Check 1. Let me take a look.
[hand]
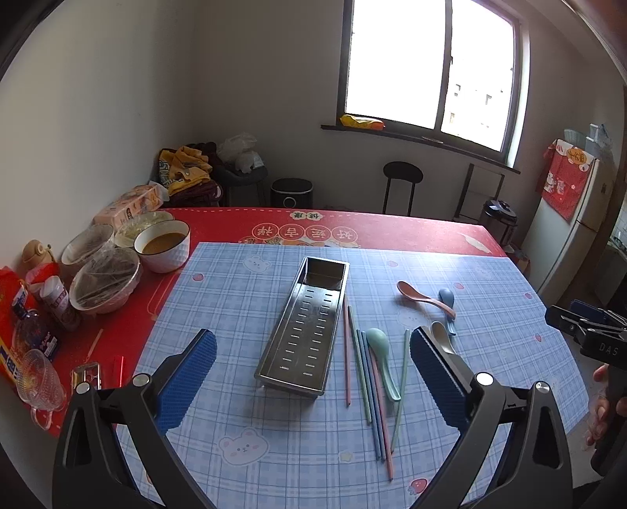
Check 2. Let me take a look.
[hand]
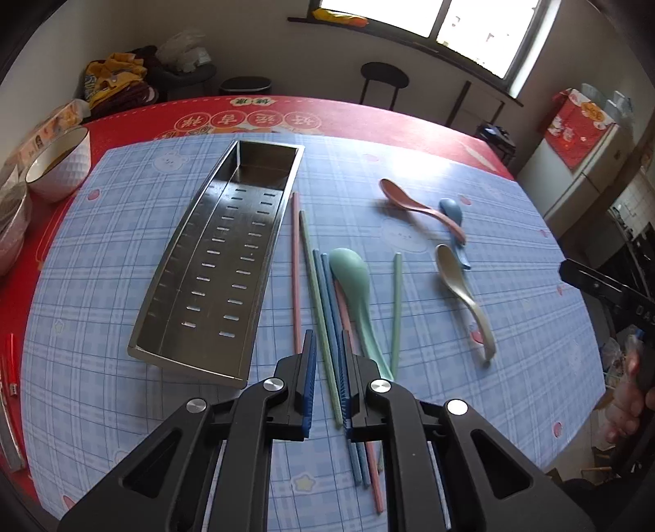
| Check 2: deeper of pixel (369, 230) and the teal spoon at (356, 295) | Pixel (369, 230). |
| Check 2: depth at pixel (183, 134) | 34.7 cm. |
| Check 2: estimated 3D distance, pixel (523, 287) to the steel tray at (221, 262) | 42.3 cm. |
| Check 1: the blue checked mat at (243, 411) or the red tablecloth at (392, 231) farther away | The red tablecloth. |
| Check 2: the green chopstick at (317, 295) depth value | 23.6 cm. |
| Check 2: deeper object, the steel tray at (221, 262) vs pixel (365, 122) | Pixel (365, 122). |
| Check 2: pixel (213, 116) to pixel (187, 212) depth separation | 18.0 cm. |
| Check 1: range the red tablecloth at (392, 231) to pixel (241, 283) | 46.1 cm. |
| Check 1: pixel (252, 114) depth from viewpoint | 116.6 cm. |
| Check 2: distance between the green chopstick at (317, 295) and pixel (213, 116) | 42.1 cm. |
